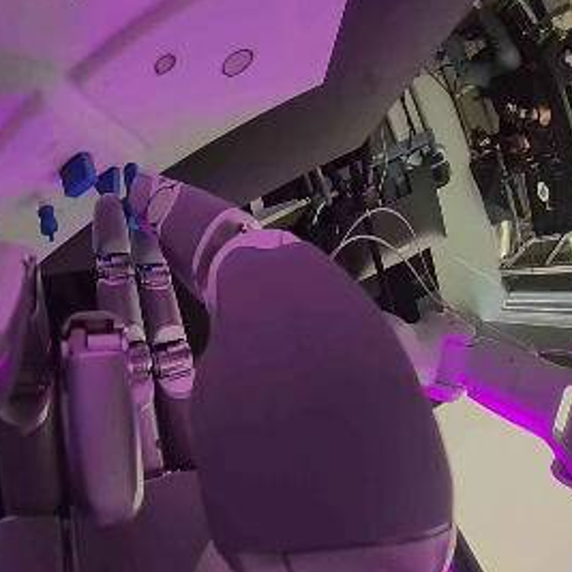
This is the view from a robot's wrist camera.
<question>What's the camera depth reading for the spot at x=219, y=33? Measure in inches. Round it.</question>
<answer>5</answer>
<question>camera-to-spot at x=352, y=95 minus camera-to-spot at x=196, y=95? Measure in inches. Round it.</question>
<answer>7</answer>
<question>am i right that the spot at x=273, y=161 is further from camera than the spot at x=275, y=80</question>
<answer>Yes</answer>
